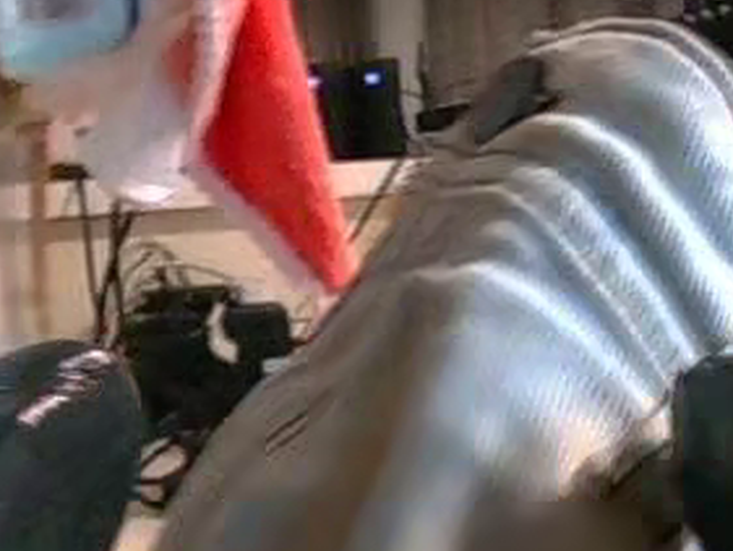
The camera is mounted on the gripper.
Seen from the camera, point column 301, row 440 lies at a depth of 114 mm.
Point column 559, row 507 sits 100 mm from the camera.
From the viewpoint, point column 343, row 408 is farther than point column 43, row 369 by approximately 22 mm.
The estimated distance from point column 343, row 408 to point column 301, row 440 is 6 mm.
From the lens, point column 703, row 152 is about 125 mm away.
